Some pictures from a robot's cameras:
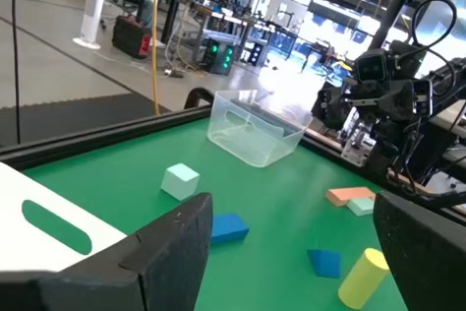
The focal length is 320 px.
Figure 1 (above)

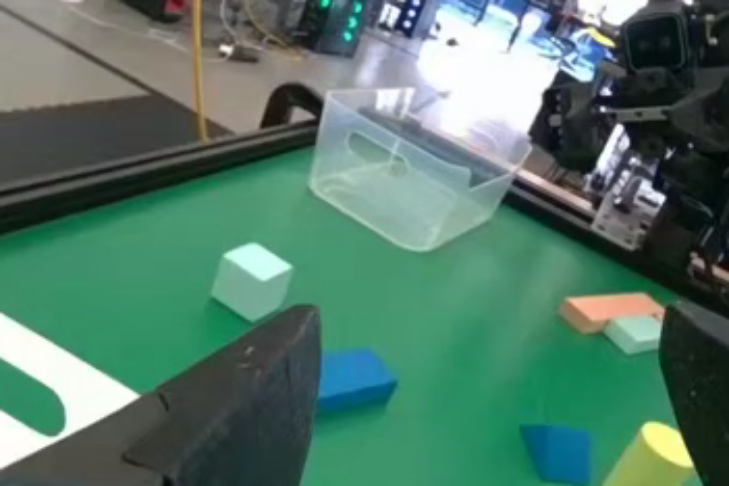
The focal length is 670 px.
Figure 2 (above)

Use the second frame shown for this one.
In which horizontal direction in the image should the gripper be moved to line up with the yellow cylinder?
right

